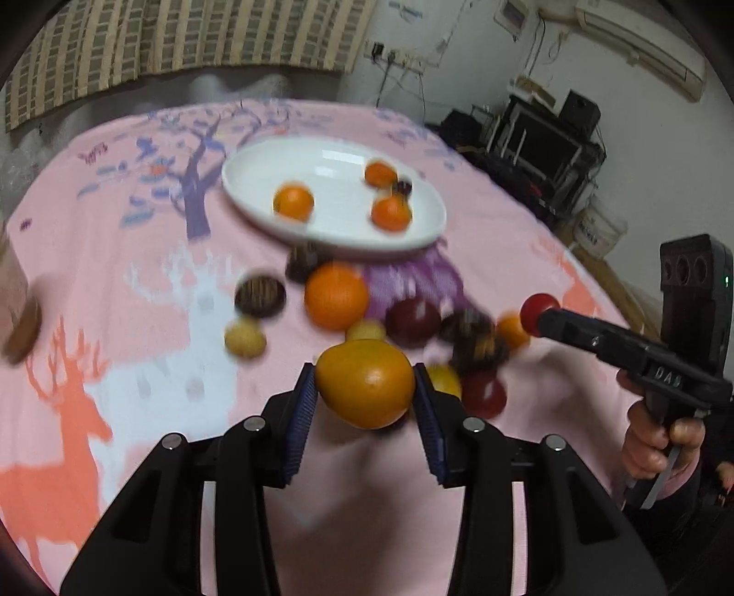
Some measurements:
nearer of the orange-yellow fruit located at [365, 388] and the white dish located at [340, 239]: the orange-yellow fruit
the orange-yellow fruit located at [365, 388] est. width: 3.6 cm
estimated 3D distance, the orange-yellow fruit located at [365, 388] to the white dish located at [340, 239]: 13.8 cm
